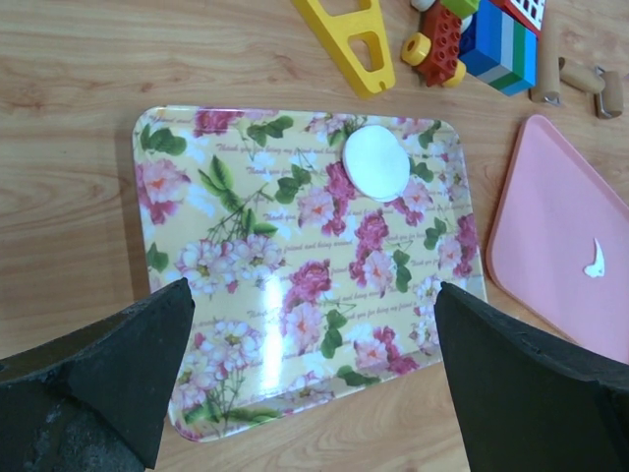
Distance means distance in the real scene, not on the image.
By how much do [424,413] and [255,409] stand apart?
16.3 cm

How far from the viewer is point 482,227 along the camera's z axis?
43.5 cm

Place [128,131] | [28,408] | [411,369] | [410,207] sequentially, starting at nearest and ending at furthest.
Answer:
[28,408], [128,131], [411,369], [410,207]

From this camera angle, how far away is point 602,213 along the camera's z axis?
1.831 ft

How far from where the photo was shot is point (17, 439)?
0.201ft

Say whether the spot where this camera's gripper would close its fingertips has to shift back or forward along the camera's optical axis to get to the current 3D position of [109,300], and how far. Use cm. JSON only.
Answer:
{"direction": "forward", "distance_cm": 10.7}

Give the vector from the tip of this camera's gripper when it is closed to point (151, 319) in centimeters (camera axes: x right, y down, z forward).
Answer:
(-4.2, 0.3, -3.8)

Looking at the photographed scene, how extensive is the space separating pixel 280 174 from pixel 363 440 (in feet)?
0.713

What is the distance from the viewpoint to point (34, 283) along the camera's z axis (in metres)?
0.239

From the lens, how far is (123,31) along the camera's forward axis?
0.280 meters

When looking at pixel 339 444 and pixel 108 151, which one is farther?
pixel 339 444

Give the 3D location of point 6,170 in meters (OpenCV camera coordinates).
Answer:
(-0.174, -0.037, 0.238)

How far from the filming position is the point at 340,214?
1.125 ft

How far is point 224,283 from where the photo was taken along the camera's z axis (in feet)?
0.948

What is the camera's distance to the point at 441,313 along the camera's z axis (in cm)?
14.1

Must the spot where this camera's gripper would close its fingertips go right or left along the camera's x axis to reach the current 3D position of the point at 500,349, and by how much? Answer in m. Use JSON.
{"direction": "right", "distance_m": 0.043}

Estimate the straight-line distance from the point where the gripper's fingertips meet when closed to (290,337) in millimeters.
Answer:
169

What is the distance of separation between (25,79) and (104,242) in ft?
0.345

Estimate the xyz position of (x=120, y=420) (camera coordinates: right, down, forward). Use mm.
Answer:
(-43, 41, 94)

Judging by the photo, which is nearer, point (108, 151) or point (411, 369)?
point (108, 151)

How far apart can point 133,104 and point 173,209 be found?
7.3 centimetres

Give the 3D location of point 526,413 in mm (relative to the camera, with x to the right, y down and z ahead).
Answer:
(43, 36, 86)

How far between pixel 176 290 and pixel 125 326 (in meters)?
0.034

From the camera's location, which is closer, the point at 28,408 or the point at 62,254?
the point at 28,408

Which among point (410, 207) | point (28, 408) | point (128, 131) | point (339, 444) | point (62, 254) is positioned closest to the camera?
point (28, 408)

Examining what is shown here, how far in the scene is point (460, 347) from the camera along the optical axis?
0.123 metres

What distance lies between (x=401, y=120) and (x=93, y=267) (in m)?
0.270
